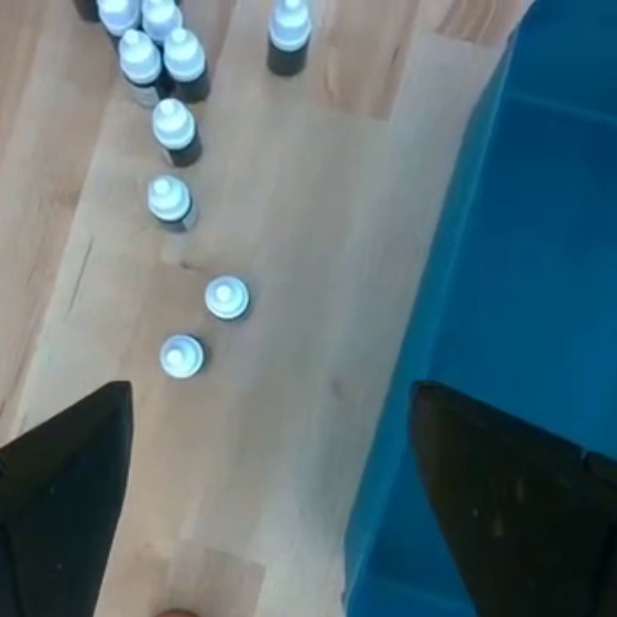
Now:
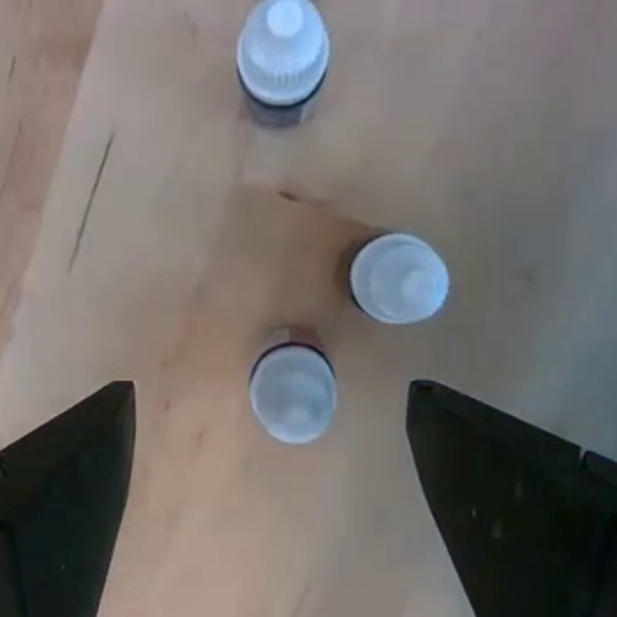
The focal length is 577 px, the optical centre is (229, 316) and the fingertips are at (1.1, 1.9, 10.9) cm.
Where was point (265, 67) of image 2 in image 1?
[158, 206]
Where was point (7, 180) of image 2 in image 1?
[36, 264]
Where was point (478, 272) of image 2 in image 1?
[285, 301]
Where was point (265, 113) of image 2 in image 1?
[167, 225]
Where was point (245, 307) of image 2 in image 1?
[164, 327]
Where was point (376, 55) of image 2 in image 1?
[226, 190]
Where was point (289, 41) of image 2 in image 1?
[164, 195]
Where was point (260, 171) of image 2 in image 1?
[169, 254]
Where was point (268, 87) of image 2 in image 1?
[162, 213]
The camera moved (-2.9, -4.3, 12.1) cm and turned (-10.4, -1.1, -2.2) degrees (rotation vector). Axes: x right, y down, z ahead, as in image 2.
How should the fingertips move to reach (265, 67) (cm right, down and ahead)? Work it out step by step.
In image 1: (158, 206)
Lens distortion: small
Without the rotation = (158, 206) rotated by (10.4, 1.1, 2.2) degrees = (172, 90)
Parallax in x = 172 − 265 = -93 px
Pixels from centre = 172 − 229 = -57 px
Depth = (focal length × move right − pixels from centre × move ahead) ÷ parallax = (577 × (-2.9) − (-57) × 12.1) ÷ (-93) = (-1673.3 − (-689.7)) ÷ (-93) = -983.6 ÷ (-93) = 10.6 cm
Right of the camera = (x − centre x) × depth ÷ focal length = (265 − 229) × 10.6 ÷ 577 = 0.7 cm
Down from the camera = (y − centre y) × depth ÷ focal length = (67 − 316) × 10.6 ÷ 577 = -4.6 cm
Offset = (right, down, depth) − fingertips = (0.7, -4.6, 10.6) − (1.1, 1.9, 10.9) = (-0.4, -6.5, -0.3) cm
Between the fingers? no
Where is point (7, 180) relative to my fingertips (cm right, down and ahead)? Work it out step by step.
In image 1: (36, 264)
Lens distortion: small
Without the rotation = (36, 264) rotated by (10.4, 1.1, 2.2) degrees = (46, 149)
Parallax in x = 46 − 7 = 39 px
Pixels from centre = 46 − 229 = -183 px
Depth = (focal length × move right − pixels from centre × move ahead) ÷ parallax = (577 × (-2.9) − (-183) × 12.1) ÷ 39 = (-1673.3 − (-2214.3)) ÷ 39 = 541 ÷ 39 = 13.9 cm
Right of the camera = (x − centre x) × depth ÷ focal length = (7 − 229) × 13.9 ÷ 577 = -5.3 cm
Down from the camera = (y − centre y) × depth ÷ focal length = (180 − 316) × 13.9 ÷ 577 = -3.3 cm
Offset = (right, down, depth) − fingertips = (-5.3, -3.3, 13.9) − (1.1, 1.9, 10.9) = (-6.4, -5.2, 3.0) cm
Between the fingers? no
